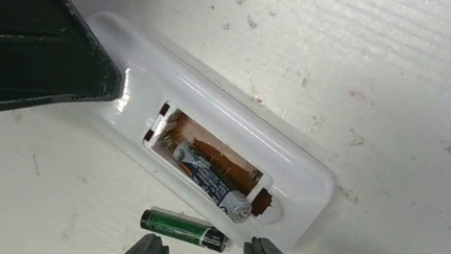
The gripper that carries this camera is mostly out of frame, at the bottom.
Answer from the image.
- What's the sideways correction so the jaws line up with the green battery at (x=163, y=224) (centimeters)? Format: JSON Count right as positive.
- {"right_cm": -2.1}
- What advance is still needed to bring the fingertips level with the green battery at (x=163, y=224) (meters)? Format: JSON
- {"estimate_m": 0.045}
